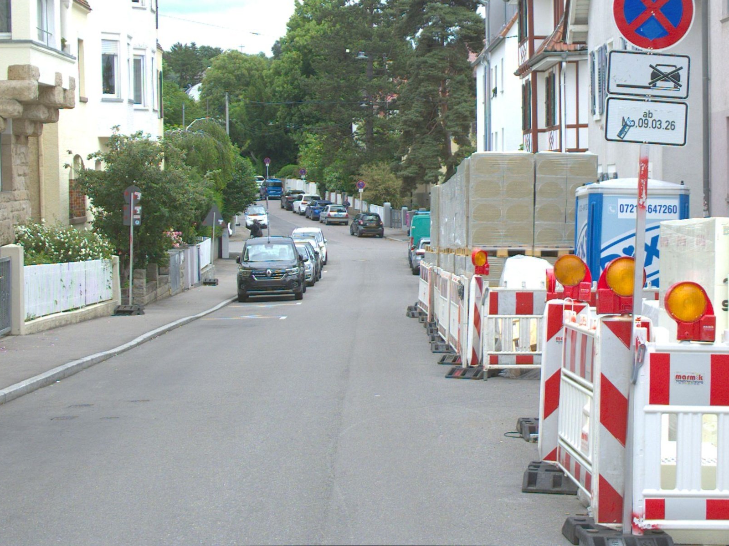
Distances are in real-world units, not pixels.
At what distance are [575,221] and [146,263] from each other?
16.8 metres

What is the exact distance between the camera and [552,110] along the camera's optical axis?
166ft

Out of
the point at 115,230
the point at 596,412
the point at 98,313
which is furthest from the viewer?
the point at 115,230

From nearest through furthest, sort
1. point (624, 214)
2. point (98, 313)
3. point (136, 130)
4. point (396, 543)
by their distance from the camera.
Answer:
point (396, 543) → point (624, 214) → point (98, 313) → point (136, 130)

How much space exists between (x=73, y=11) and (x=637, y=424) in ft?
94.2

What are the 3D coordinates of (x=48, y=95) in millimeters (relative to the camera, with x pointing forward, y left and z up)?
(31471, 6377, 3567)

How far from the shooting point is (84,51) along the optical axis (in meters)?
35.4

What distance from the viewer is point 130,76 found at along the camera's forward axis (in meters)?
45.1

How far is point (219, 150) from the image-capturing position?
67639 mm

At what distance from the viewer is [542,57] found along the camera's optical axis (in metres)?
50.7

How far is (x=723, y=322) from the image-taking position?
9198mm

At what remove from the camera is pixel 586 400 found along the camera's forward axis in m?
9.34

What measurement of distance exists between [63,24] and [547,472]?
25842 millimetres

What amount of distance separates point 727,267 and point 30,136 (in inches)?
1050

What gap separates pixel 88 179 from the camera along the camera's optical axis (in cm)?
4165

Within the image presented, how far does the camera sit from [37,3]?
3117cm

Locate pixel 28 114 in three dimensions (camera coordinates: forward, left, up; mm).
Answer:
(31356, 6770, 3160)

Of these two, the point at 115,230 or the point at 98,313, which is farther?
the point at 115,230

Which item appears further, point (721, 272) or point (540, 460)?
point (540, 460)

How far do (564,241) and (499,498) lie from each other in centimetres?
1095

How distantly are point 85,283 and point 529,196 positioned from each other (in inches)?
509

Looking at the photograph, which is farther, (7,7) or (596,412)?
(7,7)

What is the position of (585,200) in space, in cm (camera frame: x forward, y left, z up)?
(2037, -289, 94)
